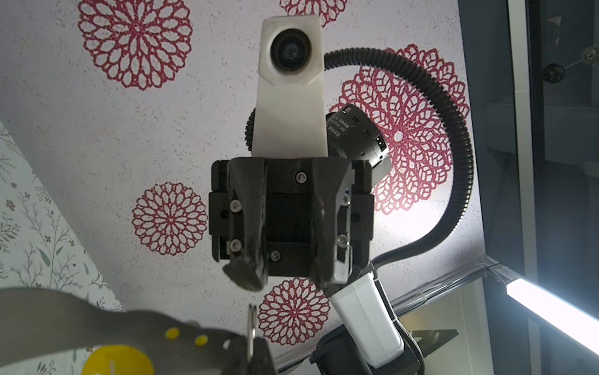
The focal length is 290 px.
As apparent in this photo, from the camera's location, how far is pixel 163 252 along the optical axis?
65.4 centimetres

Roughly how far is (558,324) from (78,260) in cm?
102.3

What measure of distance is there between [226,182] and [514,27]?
2.078 meters

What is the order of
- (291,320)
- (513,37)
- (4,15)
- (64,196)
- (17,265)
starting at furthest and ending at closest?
(513,37), (291,320), (64,196), (4,15), (17,265)

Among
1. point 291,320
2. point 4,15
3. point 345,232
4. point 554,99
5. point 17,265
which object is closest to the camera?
point 345,232

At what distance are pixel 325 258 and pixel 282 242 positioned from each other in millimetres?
67

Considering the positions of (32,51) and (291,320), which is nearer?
(32,51)

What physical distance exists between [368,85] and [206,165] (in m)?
0.413

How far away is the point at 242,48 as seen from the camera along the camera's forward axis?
596mm

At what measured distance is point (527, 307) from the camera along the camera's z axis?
81.8cm

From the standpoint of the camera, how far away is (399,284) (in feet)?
3.078

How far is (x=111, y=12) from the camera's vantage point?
0.495 metres

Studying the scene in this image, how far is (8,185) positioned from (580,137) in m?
2.685

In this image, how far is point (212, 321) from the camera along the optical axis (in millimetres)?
748

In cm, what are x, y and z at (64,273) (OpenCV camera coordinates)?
(-40.6, 14.0, 44.5)

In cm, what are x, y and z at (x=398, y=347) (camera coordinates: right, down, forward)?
(12.5, 19.9, 42.1)

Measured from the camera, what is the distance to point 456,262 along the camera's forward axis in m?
0.973

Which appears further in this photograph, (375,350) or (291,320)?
(291,320)

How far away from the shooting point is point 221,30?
573mm

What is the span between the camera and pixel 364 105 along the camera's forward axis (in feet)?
2.384

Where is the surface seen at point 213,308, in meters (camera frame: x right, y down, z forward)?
(-0.228, 0.295, 0.740)

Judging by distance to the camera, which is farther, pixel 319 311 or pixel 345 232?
pixel 319 311

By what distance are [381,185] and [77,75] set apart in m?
0.731
